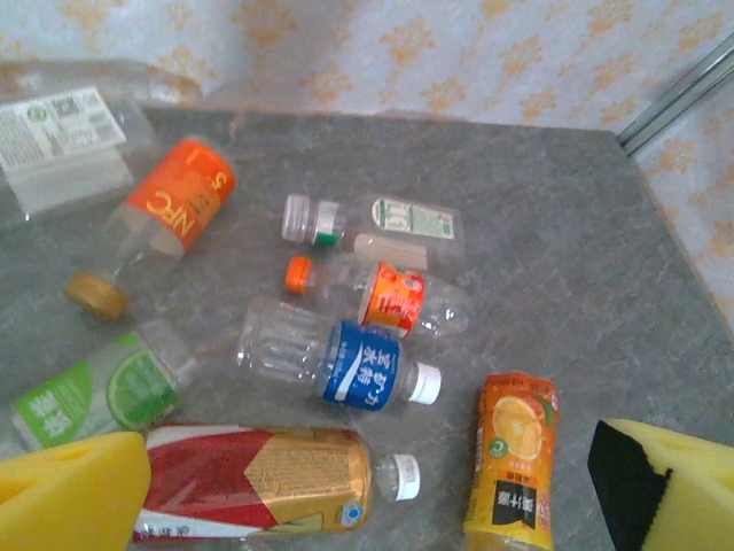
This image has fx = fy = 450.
Does the point at 171,238 fall at a range of less than 50 centimetres from the camera? Yes or no?

yes

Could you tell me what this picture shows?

Several plastic bottles with colourful labels lie on a dark grey surface in front of a flower-patterned backdrop, with yellow gripper tips at the lower edges.

Estimate the camera's range to the point at 466,125. Give it in cm. No need to be exact.

57 centimetres.

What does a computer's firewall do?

Filters network traffic

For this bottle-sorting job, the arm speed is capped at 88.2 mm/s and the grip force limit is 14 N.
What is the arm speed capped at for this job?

The arm speed is capped at 88.2 mm/s.

Between the red-labelled bottle at 258,483 and the blue-labelled bottle at 358,370, which is at greater depth?

Probably the blue-labelled bottle.

Give the range difference of the point at 561,354 relative to the point at 492,528. Give it in cm. No need to be exact.

Depth difference is 15 centimetres.

